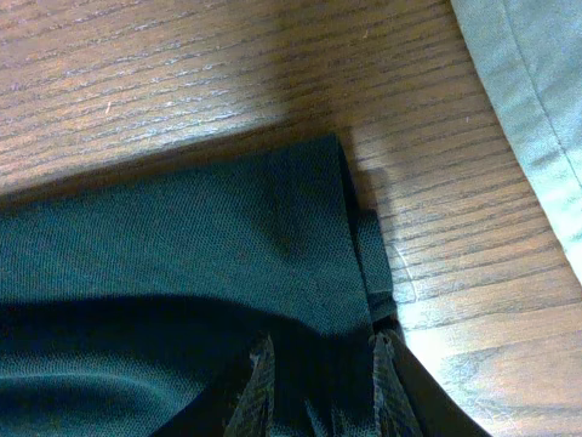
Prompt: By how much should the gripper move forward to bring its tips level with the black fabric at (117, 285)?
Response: 0.039 m

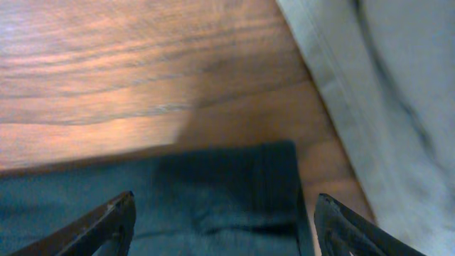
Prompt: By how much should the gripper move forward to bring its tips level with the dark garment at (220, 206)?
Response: 0.018 m

